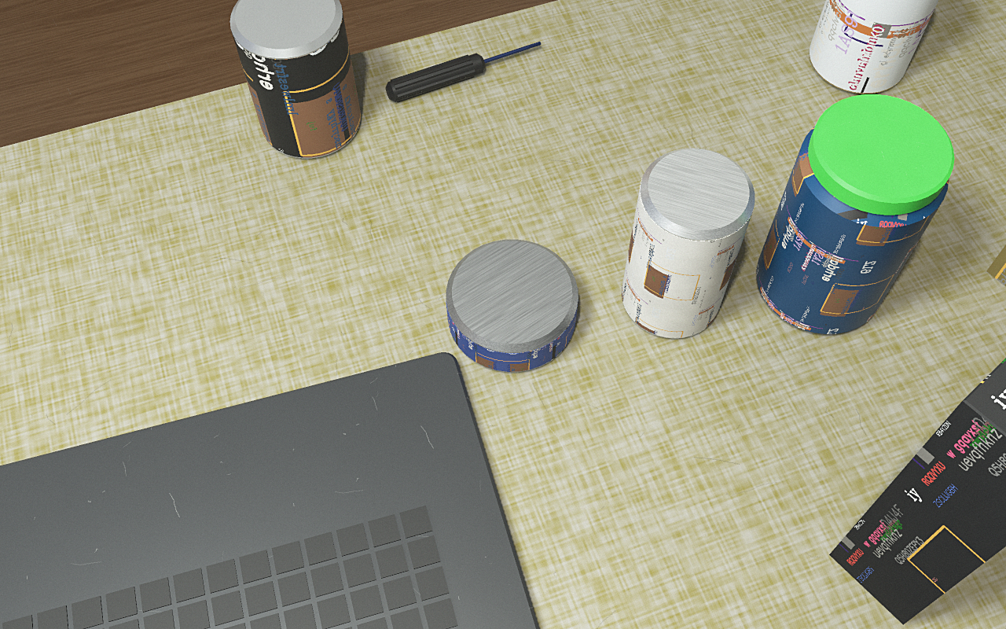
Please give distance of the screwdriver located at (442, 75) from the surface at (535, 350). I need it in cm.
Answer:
25.2
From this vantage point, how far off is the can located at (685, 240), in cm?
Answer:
59.3
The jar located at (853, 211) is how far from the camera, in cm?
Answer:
58.4
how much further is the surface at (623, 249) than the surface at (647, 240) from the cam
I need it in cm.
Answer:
11.1
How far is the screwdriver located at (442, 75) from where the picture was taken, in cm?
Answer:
79.1
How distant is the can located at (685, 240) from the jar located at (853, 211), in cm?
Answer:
9.3
